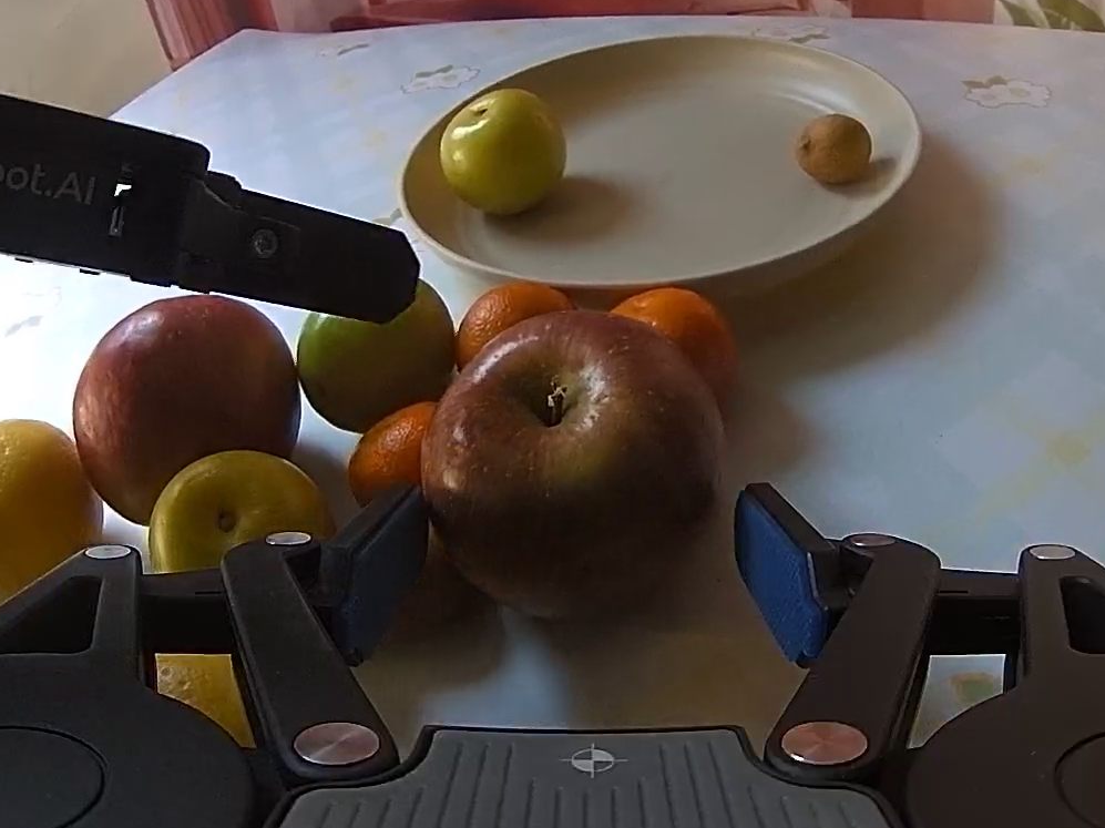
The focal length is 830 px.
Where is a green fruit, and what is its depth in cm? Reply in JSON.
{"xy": [367, 365], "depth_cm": 21.4}
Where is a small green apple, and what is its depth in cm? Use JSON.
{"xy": [502, 151], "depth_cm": 29.2}
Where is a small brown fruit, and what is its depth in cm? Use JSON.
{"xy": [835, 149], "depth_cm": 28.3}
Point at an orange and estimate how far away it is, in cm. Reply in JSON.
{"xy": [7, 509], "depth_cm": 17.6}
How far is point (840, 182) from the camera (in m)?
0.292
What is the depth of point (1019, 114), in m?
0.327
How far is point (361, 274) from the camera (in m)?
0.149
